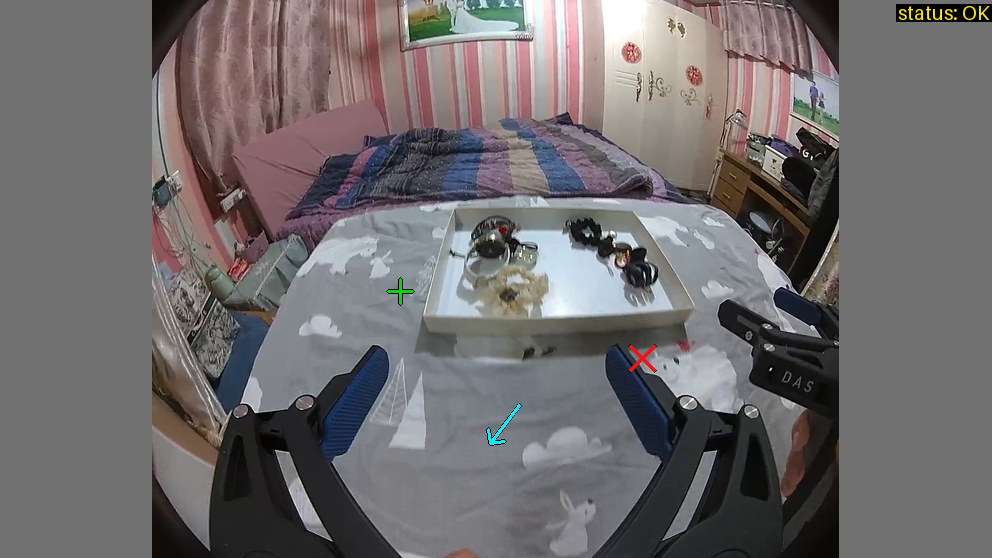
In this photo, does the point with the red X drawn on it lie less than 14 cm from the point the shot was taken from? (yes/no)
no
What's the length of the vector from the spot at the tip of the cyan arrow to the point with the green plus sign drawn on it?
about 23.2 cm
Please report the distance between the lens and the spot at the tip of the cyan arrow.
about 20.5 cm
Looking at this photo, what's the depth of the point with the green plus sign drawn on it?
about 35.1 cm
